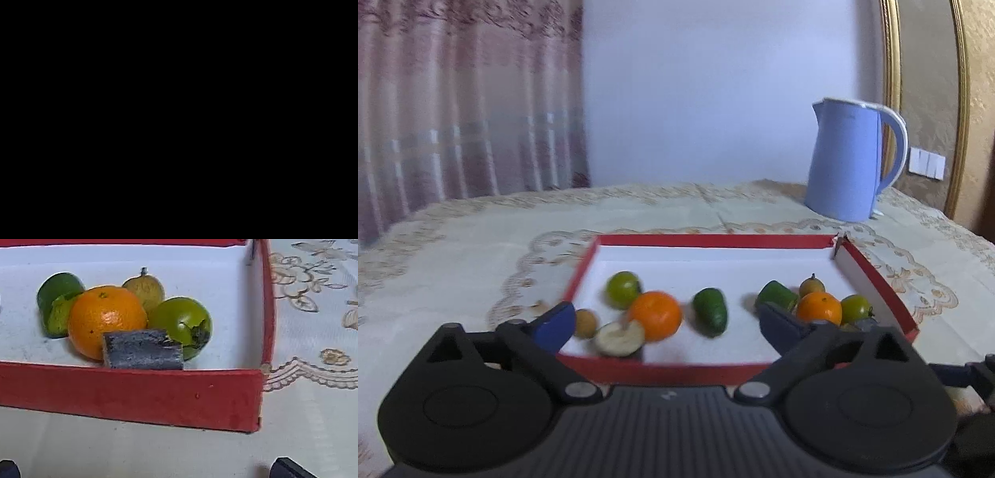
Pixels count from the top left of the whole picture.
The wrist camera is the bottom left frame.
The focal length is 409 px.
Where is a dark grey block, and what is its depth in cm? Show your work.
Position in the image: (144, 349)
Edges: (103, 349), (183, 349)
Size in pixels = 183 − 103 = 80 px
True size ≈ 3.5 cm
Distance from the camera = focal length × true size ÷ size in pixels = 409 × 3.5 ÷ 80 = 17.9 cm
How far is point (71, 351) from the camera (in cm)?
24.0
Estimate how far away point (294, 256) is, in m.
0.342
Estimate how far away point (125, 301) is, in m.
0.217
